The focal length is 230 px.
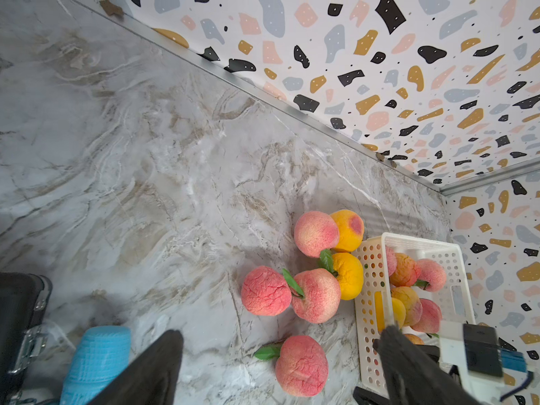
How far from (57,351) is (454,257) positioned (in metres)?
0.736

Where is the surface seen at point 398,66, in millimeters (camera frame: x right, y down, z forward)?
(224, -219, 389)

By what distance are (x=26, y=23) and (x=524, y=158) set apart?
41.22 inches

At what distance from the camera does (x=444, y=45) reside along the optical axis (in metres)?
0.351

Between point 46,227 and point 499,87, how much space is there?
2.334 feet

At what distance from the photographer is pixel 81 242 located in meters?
0.243

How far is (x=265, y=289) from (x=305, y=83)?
35.4 cm

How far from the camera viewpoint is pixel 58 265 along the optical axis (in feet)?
0.755

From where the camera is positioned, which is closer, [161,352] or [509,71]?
[161,352]

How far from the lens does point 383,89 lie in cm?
43.4

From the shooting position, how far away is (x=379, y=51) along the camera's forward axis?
0.369 metres

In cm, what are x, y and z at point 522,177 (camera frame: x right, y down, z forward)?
(75.5, -7.0, 64.1)

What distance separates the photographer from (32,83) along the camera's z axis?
0.255 meters

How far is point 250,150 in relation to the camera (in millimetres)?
378

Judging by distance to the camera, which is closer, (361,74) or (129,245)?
(129,245)

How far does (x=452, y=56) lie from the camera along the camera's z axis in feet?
1.207

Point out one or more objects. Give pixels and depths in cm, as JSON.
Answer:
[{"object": "basket", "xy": [370, 266], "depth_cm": 39.6}]

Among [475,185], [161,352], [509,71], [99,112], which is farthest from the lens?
[475,185]
